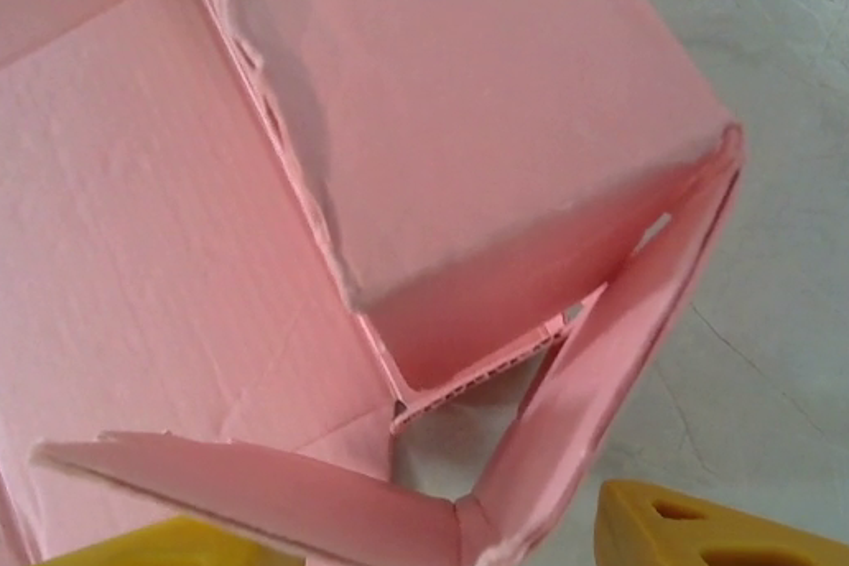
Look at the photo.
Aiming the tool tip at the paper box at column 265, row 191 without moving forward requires 4.5 cm left and 2.0 cm up.
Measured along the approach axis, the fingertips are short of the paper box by 8.7 cm.
